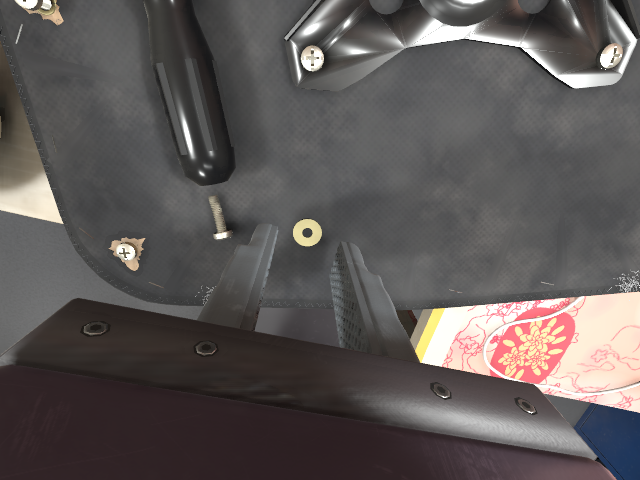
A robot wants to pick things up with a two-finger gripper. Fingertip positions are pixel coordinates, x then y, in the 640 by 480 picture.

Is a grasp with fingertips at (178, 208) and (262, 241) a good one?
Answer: Yes

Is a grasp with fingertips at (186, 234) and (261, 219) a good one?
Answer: Yes

